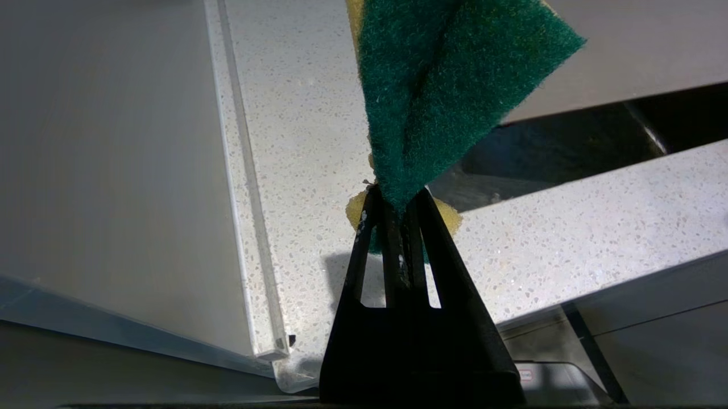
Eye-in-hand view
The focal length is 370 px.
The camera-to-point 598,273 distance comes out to 0.303 m.
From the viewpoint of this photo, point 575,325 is 1.013 m away.
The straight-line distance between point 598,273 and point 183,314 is 0.306 m.
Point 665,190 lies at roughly 0.337 m from the camera.
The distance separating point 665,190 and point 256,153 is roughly 0.388 m.
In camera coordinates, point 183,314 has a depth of 0.158 m.
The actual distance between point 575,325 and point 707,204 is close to 0.803 m.
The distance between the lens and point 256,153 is 0.372 m.
